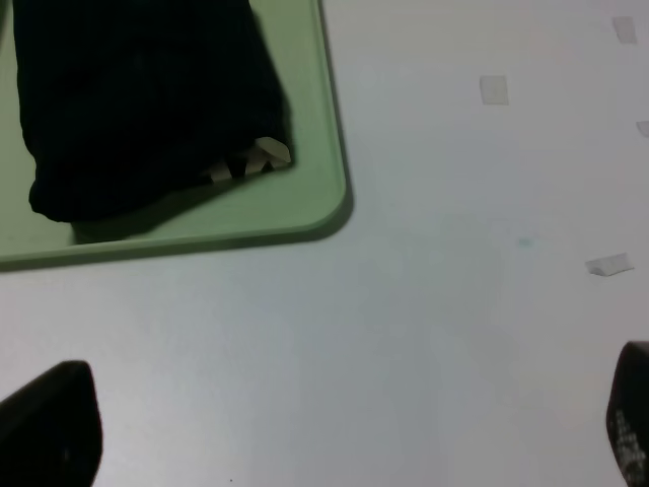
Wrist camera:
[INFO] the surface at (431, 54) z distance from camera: 20 inches.
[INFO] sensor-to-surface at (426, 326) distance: 15 inches.
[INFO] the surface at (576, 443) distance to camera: 14 inches.
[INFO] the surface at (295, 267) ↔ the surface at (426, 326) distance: 4 inches.
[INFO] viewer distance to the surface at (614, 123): 18 inches.
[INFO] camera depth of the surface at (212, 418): 14 inches.
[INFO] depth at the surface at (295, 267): 16 inches.
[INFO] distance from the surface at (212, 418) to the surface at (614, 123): 14 inches.
